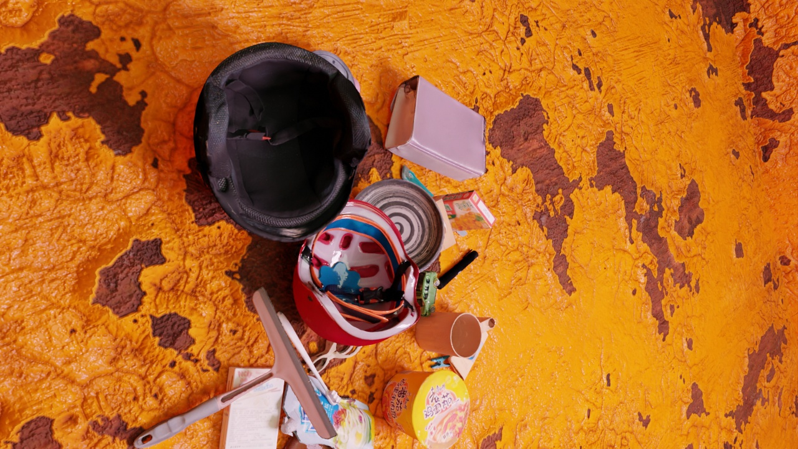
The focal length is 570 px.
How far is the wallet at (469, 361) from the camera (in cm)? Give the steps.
Opposite edges: (489, 318), (458, 374)
Actual span ~ 13.3 cm
Span in the image = sqrt((489 - 458)**2 + (374 - 318)**2) = 64 px
Depth = focal length * actual span / span in the image = 570 * 13.3 / 64 = 118.5 cm
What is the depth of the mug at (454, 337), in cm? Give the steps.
Opposite edges: (415, 328), (485, 337)
Actual span ~ 13.7 cm
Span in the image = sqrt((485 - 415)**2 + (337 - 328)**2) = 71 px
Depth = focal length * actual span / span in the image = 570 * 13.7 / 71 = 110.0 cm
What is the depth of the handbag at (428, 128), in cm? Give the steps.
Opposite edges: (390, 108), (485, 150)
Actual span ~ 20.4 cm
Span in the image = sqrt((485 - 390)**2 + (150 - 108)**2) = 104 px
Depth = focal length * actual span / span in the image = 570 * 20.4 / 104 = 111.8 cm
